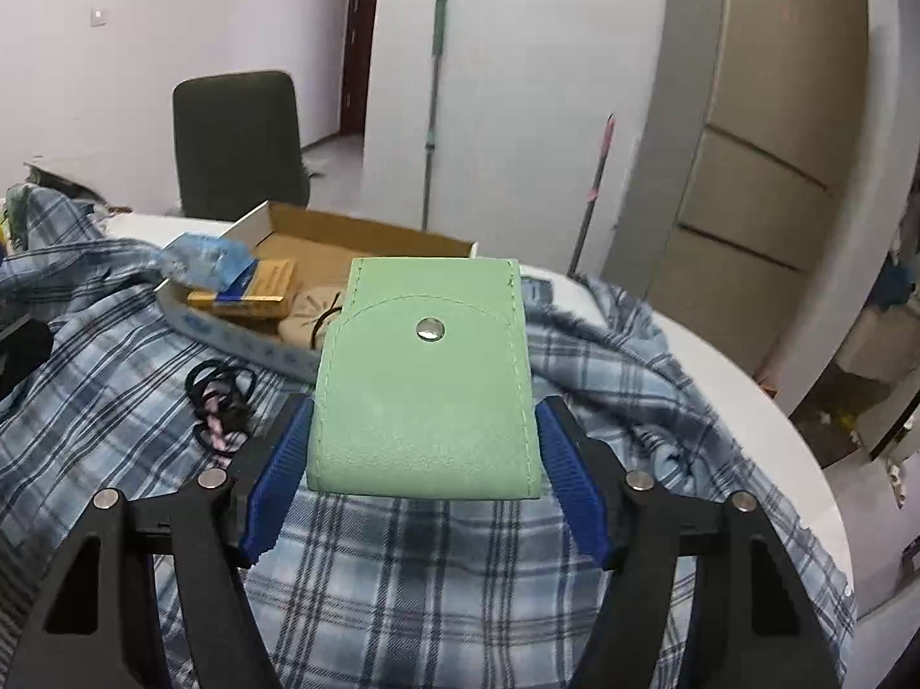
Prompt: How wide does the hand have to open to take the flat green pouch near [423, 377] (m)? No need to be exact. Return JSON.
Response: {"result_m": 0.07}

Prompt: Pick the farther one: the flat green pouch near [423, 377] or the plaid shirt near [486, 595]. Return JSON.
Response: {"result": "plaid shirt"}

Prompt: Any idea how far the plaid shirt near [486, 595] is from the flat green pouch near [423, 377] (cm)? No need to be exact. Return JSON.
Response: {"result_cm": 14}

